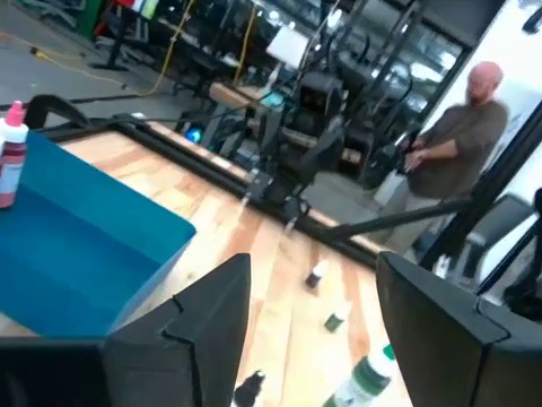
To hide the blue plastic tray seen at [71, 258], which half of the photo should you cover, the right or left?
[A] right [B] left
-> [B] left
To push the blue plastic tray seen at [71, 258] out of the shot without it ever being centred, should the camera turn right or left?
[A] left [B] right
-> [B] right
